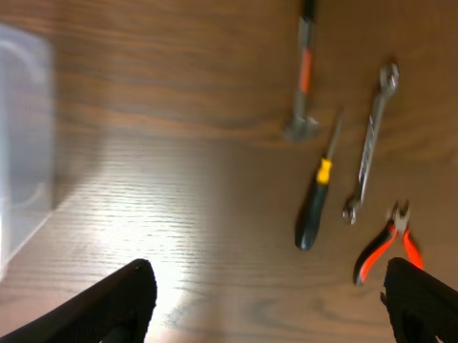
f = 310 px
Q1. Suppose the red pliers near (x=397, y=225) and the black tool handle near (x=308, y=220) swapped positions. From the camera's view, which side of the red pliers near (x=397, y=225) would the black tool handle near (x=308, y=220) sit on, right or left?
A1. right

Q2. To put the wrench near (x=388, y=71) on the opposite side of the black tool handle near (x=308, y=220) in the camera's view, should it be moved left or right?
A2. left

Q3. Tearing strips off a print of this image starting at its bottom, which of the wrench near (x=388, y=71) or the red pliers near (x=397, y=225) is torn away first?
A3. the red pliers

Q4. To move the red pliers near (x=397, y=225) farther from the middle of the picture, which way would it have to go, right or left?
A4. right

